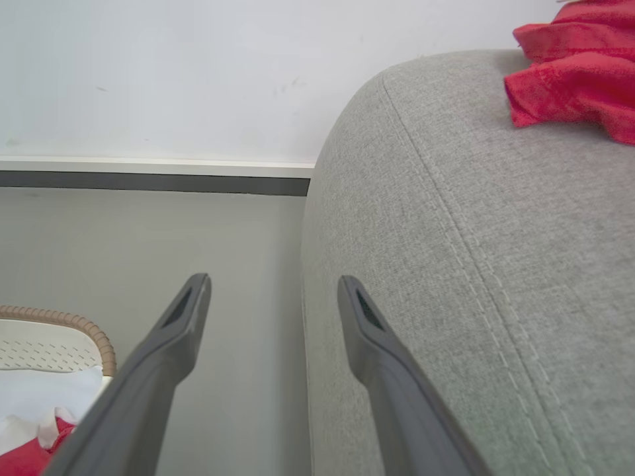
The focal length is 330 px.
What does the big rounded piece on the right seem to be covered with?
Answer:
It seems to be covered with a woven grey fabric.
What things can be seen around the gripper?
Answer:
Grey upholstered furniture, red cloth, a basket, floor, wall
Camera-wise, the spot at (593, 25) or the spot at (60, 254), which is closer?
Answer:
spot at (593, 25)
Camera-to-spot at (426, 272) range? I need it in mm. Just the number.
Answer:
142
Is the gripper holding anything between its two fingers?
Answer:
No, there is nothing between the fingers.
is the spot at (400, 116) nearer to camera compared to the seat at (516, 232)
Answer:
No.
